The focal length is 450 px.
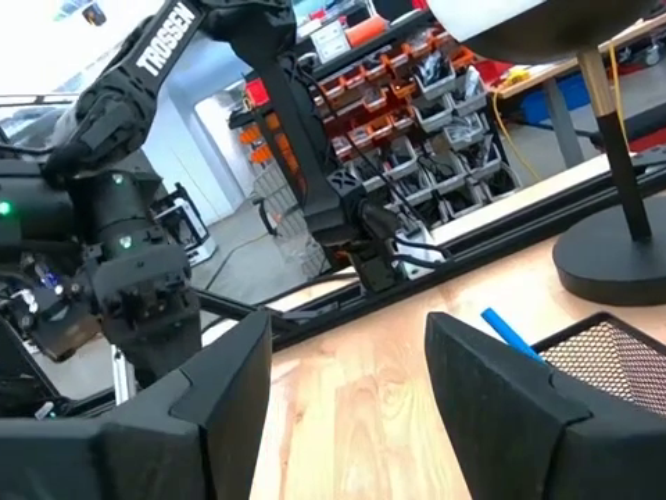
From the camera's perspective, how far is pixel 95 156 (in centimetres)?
32.1

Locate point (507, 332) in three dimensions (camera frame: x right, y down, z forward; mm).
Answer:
(90, 43, 240)

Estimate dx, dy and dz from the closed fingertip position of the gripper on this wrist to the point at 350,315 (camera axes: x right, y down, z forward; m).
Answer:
(0.018, 0.068, 0.483)

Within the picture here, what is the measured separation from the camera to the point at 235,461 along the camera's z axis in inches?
2.83

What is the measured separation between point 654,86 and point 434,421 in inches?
168.84

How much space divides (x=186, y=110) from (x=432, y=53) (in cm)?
377.3

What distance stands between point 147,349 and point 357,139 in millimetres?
1951

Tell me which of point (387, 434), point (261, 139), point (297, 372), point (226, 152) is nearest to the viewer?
point (387, 434)

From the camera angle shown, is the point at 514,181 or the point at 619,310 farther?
the point at 514,181

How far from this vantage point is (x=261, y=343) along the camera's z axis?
87mm

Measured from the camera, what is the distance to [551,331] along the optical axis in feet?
1.34

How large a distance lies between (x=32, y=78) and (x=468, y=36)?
4.89 metres

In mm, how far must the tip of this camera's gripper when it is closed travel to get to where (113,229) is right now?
275

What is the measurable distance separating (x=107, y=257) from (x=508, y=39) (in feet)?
1.11

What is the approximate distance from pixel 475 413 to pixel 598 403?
23 millimetres

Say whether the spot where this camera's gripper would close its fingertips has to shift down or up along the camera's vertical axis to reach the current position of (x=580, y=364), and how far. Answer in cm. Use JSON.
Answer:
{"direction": "down", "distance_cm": 4.1}

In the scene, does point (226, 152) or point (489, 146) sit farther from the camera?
point (226, 152)

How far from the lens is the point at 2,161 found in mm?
306

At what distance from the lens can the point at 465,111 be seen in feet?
6.58

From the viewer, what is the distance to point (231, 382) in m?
0.07

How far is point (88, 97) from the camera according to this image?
0.34m

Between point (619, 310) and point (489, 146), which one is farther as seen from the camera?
point (489, 146)

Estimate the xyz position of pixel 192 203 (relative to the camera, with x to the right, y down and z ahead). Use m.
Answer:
(-1.694, -0.556, 5.260)

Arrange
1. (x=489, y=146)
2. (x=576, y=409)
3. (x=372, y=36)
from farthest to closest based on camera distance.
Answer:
(x=489, y=146)
(x=372, y=36)
(x=576, y=409)

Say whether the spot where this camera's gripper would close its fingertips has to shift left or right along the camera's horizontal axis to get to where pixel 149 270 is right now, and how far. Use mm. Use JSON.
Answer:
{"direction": "left", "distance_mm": 120}

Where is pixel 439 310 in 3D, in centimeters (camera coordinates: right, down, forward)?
(12.1, 6.9, 52.4)

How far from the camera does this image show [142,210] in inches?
13.61
